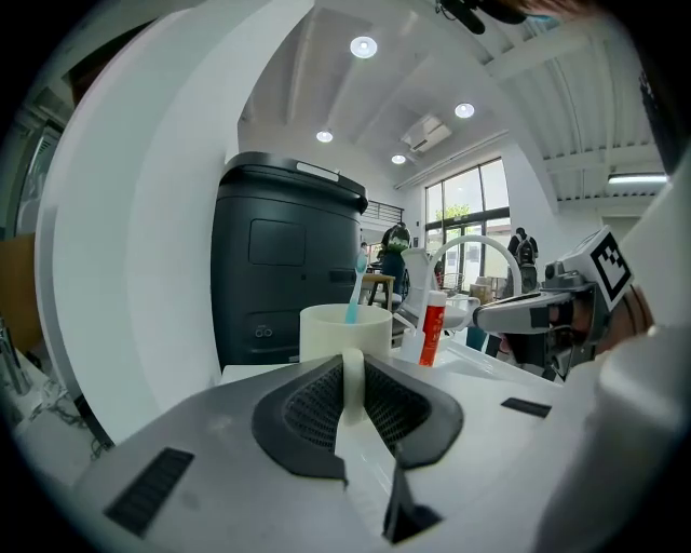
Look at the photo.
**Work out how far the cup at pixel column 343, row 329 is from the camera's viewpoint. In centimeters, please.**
11.5 cm

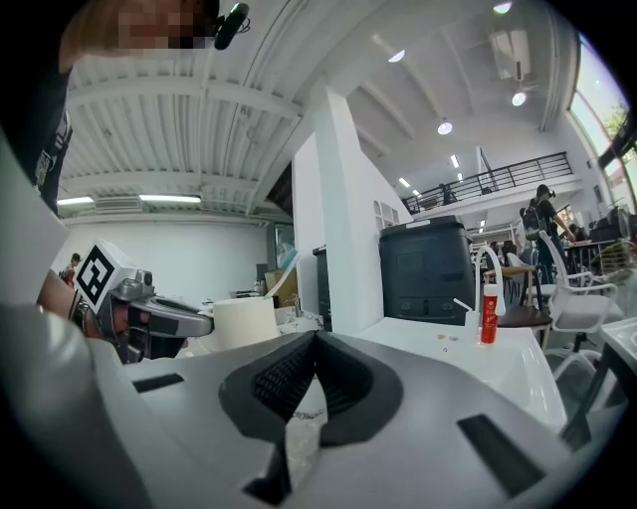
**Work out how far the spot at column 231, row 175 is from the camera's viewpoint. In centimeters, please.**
230.6 cm

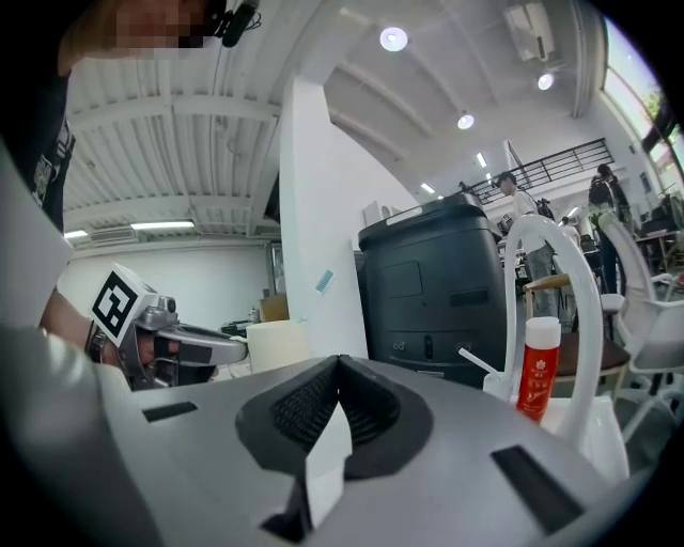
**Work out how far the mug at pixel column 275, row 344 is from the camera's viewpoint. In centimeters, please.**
17.0 cm

